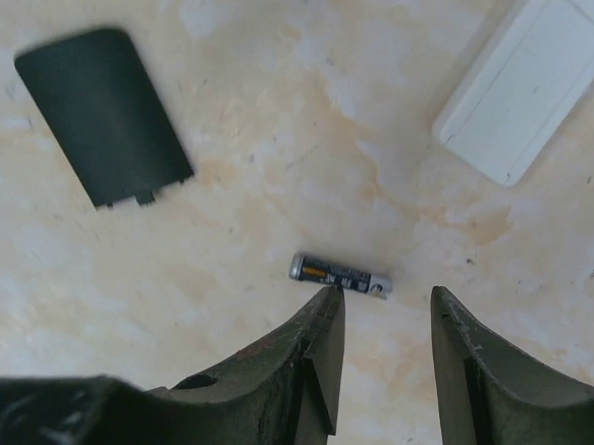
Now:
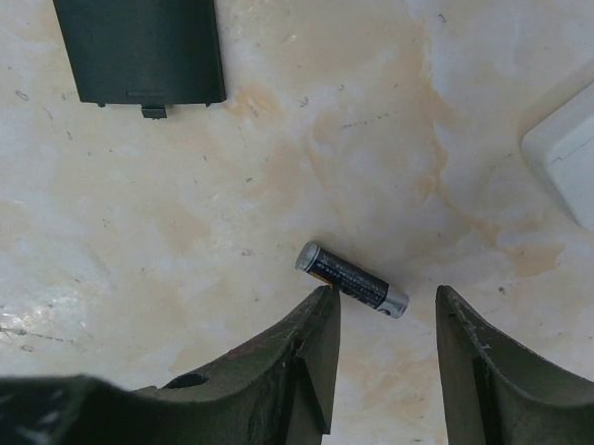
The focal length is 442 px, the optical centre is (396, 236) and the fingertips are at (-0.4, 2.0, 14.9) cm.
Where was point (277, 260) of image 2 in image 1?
[274, 287]
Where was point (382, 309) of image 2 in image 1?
[370, 292]
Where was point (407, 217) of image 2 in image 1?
[363, 223]
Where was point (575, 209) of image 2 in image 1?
[485, 172]
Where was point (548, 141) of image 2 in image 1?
[440, 125]
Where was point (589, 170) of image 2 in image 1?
[483, 137]
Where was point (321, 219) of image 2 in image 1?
[296, 244]
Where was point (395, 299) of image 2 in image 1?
[379, 283]
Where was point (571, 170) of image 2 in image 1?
[467, 142]
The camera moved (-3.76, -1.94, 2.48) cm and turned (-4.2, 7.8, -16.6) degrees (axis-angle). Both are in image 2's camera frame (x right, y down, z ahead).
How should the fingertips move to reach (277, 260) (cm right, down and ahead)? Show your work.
Match in image 1: (274, 287)
Lens distortion: small
Corrected for the turn = (274, 287) rotated by (4.2, -7.8, 16.6) degrees = (202, 209)
Parallax in x = 202 - 277 = -75 px
Pixels from centre = 202 - 396 = -194 px
Depth = (focal length * move right - pixels from centre * move ahead) / parallax = (442 * (-3.76) - (-194) * 2.48) / (-75) = (-1661.92 - (-481.12)) / (-75) = -1180.8 / (-75) = 15.7 cm
Right of the camera = (x - centre x) * depth / focal length = (277 - 396) * 15.7 / 442 = -4.2 cm
Down from the camera = (y - centre y) * depth / focal length = (260 - 236) * 15.7 / 442 = 0.9 cm
From the fingertips = (right, down, depth) - fingertips = (-4.2, 0.9, 15.7) - (-0.4, 2.0, 14.9) = (-3.8, -1.1, 0.8) cm
If I closed now, would that point be between the fingertips? maybe
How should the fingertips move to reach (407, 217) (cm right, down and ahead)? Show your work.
Match in image 1: (363, 223)
Lens distortion: small
Corrected for the turn = (363, 223) rotated by (4.2, -7.8, 16.6) degrees = (312, 172)
Parallax in x = 312 - 407 = -95 px
Pixels from centre = 312 - 396 = -84 px
Depth = (focal length * move right - pixels from centre * move ahead) / parallax = (442 * (-3.76) - (-84) * 2.48) / (-95) = (-1661.92 - (-208.32)) / (-95) = -1453.6 / (-95) = 15.3 cm
Right of the camera = (x - centre x) * depth / focal length = (407 - 396) * 15.3 / 442 = 0.4 cm
Down from the camera = (y - centre y) * depth / focal length = (217 - 236) * 15.3 / 442 = -0.7 cm
From the fingertips = (right, down, depth) - fingertips = (0.4, -0.7, 15.3) - (-0.4, 2.0, 14.9) = (0.8, -2.7, 0.4) cm
If I closed now, would that point be between the fingertips? no
